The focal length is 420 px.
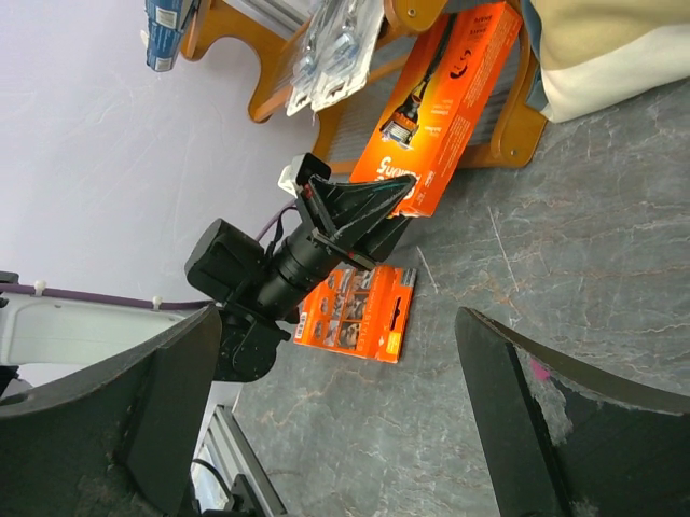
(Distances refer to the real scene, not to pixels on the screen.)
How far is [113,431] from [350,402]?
398 millimetres

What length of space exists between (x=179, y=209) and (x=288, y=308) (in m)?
0.396

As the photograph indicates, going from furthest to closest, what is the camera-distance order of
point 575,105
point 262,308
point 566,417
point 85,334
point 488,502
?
point 262,308 → point 85,334 → point 575,105 → point 488,502 → point 566,417

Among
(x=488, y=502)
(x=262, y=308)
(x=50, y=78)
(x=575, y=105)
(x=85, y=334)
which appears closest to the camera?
(x=488, y=502)

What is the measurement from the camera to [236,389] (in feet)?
2.621

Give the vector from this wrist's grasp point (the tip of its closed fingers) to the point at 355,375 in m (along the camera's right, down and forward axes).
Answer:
(0.015, 0.108, 0.318)

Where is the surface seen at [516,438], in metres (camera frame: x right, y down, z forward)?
(0.041, 0.043, 0.099)

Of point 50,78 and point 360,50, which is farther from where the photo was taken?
point 50,78

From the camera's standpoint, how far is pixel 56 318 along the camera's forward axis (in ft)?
1.135

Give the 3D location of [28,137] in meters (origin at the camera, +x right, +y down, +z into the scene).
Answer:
(-0.474, -0.184, 0.628)

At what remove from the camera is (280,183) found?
46.3cm

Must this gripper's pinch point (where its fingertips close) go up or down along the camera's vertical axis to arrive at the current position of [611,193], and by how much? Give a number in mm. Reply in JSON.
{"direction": "up", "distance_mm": 67}

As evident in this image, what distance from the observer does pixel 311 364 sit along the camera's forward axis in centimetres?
55.6

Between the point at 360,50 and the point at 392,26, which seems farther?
the point at 360,50

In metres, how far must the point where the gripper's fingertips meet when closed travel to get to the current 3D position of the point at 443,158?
0.235

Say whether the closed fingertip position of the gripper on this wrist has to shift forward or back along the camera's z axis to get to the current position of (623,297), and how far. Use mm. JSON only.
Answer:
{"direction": "forward", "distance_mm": 111}

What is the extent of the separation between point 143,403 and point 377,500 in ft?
1.122

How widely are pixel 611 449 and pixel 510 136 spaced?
1.074ft

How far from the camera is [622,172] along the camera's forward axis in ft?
0.945

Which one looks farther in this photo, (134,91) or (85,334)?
(134,91)

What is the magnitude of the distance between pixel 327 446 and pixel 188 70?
635 mm

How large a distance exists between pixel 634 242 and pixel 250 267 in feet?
1.035

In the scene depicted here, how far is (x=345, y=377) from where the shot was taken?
1.579ft

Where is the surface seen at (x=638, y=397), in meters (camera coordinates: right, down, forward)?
(0.050, 0.024, 0.071)

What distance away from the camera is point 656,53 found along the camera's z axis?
24.5 centimetres

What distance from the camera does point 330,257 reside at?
15.88 inches

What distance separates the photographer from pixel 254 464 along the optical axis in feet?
1.959
